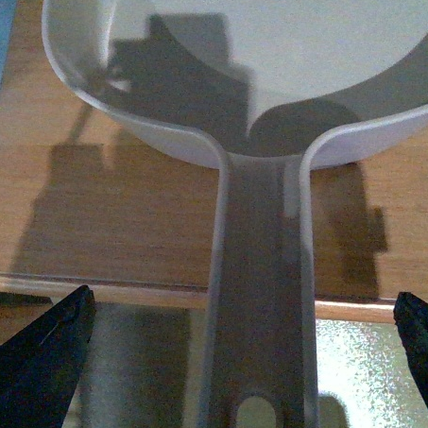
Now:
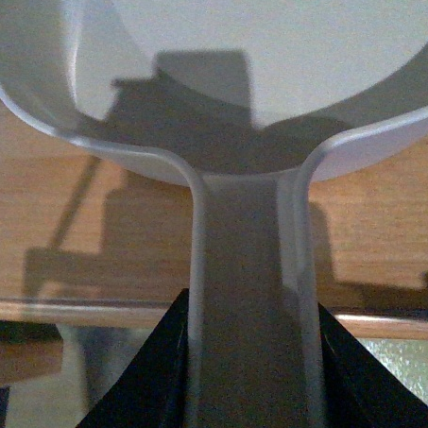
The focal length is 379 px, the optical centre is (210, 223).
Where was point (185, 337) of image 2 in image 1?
on the gripper
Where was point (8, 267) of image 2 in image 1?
[17, 245]
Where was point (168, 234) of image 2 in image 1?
[167, 220]
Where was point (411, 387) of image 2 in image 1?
[382, 356]
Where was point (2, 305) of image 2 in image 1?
[12, 279]
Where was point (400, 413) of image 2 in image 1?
on the gripper
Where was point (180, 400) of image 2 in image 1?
on the gripper
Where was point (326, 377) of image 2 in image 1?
on the gripper
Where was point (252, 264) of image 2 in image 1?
moved
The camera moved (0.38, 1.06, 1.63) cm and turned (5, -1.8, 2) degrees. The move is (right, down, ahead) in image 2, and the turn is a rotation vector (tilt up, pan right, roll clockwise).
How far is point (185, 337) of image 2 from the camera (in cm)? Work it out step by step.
In image 1: it moves with the camera, so can't triangulate
Estimated depth ≈ 8.0 cm
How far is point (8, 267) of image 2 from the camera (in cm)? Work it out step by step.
In image 1: (17, 245)
Lens distortion: small
Corrected for the turn = (17, 245) rotated by (-5, 1.8, -2) degrees = (31, 284)
Disparity in x = 31 − 8 = 23 px
Pixels from centre = 31 − 210 = -179 px
Depth = (focal length × move right − pixels from centre × move ahead) / disparity = (379 × 0.38 − (-179) × 1.63) / 23 = (144.02 − (-291.77)) / 23 = 435.79 / 23 = 18.9 cm
